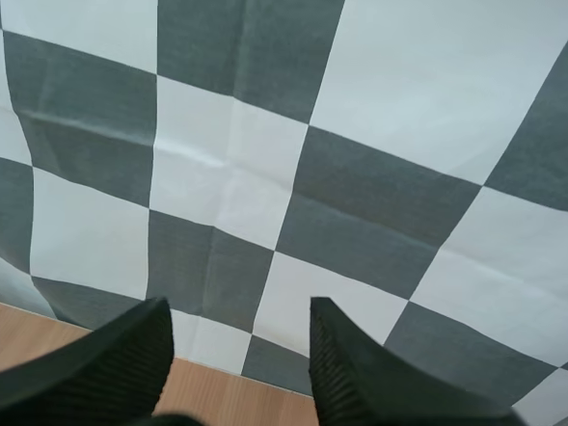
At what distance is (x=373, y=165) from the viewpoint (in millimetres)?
343

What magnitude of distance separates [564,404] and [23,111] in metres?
0.69

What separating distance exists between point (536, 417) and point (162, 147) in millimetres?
545

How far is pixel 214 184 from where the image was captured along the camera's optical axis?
407 mm

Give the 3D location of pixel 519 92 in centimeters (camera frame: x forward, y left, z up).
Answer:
(28.3, -18.0, 9.3)

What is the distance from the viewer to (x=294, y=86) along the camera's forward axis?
12.93 inches

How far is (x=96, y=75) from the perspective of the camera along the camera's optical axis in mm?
367

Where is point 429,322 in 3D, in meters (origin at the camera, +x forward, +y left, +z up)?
(0.417, -0.163, -0.122)

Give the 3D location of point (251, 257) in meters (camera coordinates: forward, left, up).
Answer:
(0.447, 0.039, -0.053)

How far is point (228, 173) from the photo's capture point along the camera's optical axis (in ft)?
1.29

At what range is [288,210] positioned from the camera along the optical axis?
399 mm

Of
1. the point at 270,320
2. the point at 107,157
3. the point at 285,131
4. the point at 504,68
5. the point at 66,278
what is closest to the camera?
the point at 504,68

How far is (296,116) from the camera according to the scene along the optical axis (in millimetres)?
342

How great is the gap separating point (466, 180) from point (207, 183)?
0.841ft

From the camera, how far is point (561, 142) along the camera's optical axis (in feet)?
0.95

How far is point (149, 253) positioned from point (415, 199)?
330mm

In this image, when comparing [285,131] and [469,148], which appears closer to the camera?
[469,148]

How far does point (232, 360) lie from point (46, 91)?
1.380ft

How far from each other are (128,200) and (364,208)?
27.4cm

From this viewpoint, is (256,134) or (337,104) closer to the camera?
(337,104)

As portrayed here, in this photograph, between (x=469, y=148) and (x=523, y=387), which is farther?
(x=523, y=387)

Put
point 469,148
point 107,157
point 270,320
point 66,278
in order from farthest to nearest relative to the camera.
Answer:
point 66,278, point 270,320, point 107,157, point 469,148

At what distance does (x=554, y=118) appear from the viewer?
28.4 cm
